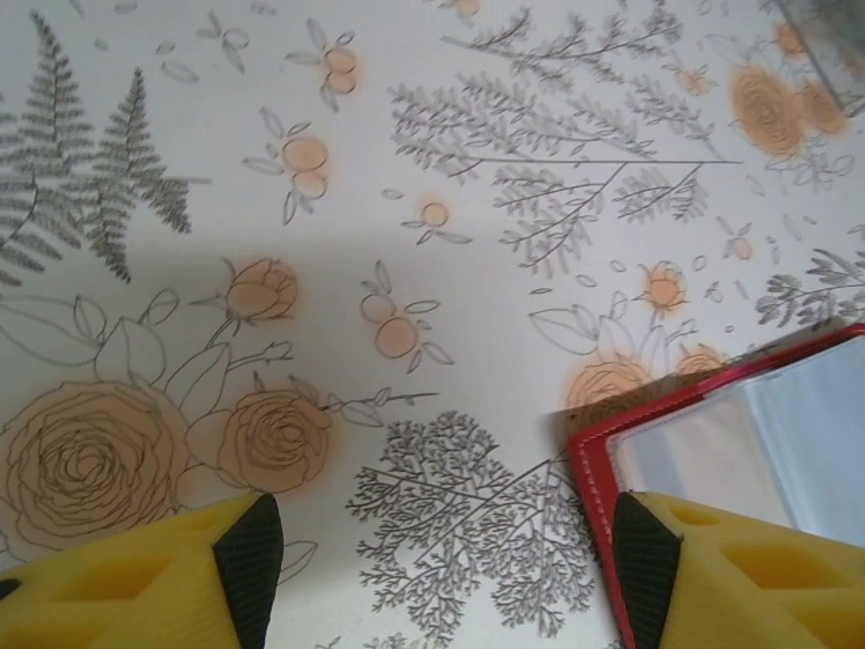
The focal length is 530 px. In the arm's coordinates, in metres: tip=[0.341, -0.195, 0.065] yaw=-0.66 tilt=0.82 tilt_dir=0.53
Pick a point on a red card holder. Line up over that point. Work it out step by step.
Red card holder: pixel (587, 445)
Going straight down, the gripper lands at: (377, 508)
Offset right in the image: about 0.061 m
Offset up in the image: about 0.016 m
Image right, in the arm's axes = (cos(yaw), sin(yaw)) = (cos(-0.66), sin(-0.66)) = (0.790, -0.613)
Image up, in the arm's axes = (-sin(yaw), cos(yaw)) = (0.613, 0.790)
Move = offset right * image right + offset up * image up = 0.061 * (0.790, -0.613) + 0.016 * (0.613, 0.790) = (0.058, -0.025) m
New position = tip + move = (0.341, -0.195) + (0.058, -0.025) = (0.399, -0.220) m
Distance to move = sqrt(0.058^2 + (-0.025)^2) = 0.063 m
Lined up already (within 0.02 m)? 0.063 >= 0.02, so no
